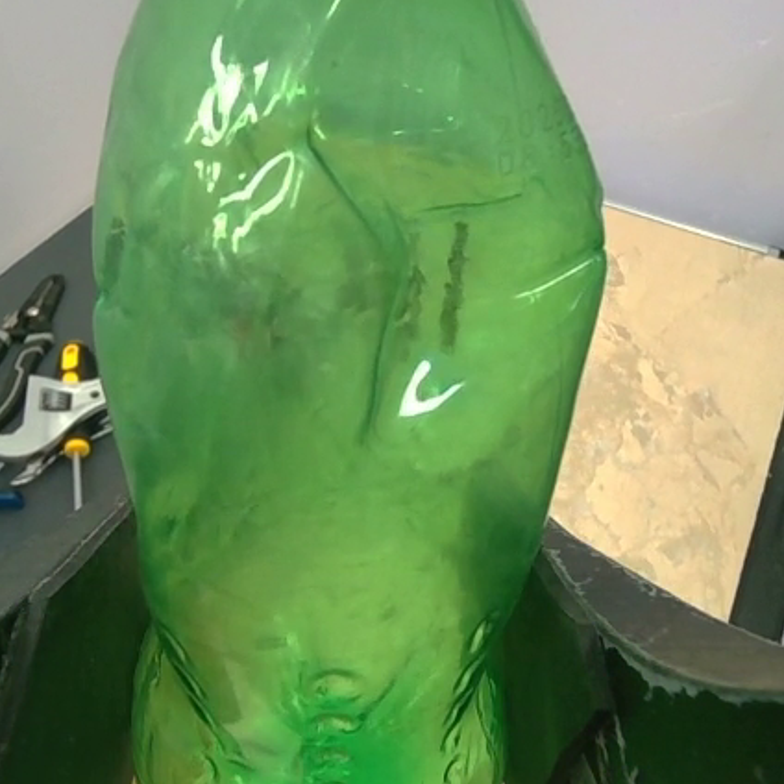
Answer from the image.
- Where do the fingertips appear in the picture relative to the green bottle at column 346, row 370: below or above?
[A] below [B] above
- A
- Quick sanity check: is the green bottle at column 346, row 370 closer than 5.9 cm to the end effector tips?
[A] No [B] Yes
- A
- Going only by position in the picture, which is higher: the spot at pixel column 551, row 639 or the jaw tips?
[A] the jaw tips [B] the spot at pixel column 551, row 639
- A
